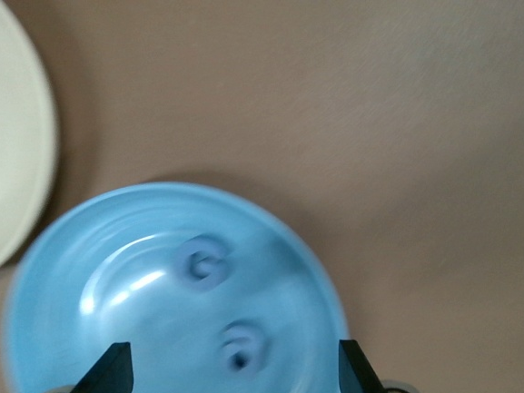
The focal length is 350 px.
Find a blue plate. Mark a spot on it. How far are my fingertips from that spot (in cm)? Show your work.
Where the fingertips would meet: at (235, 347), depth ≈ 16.4 cm
Blue plate: at (182, 271), depth ≈ 20.7 cm
Forward = object depth - fingertip depth = 20.7 - 16.4 = 4.3 cm
Right of the fingertips ≈ -3.4 cm
Down from the fingertips ≈ -2.9 cm
Distance = √(forward² + right² + down²) = √(4.3² + (-3.4)² + (-2.9)²) = 6.2 cm
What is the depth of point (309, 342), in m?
0.205
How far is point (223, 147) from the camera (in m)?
0.207
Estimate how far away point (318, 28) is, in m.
0.194
